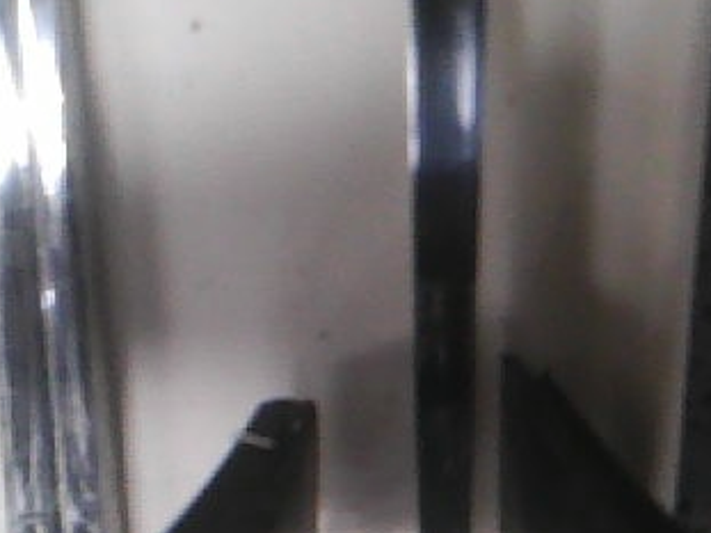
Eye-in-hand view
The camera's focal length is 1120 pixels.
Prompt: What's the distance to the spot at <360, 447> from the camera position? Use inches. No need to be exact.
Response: 5 in.

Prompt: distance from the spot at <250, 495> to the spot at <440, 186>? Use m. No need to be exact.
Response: Roughly 0.04 m.

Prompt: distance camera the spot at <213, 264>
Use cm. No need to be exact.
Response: It's roughly 12 cm from the lens.

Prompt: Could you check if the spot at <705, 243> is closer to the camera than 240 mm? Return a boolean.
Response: true

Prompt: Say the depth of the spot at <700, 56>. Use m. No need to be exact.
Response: About 0.11 m from the camera.

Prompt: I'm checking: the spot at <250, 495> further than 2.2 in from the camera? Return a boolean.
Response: true

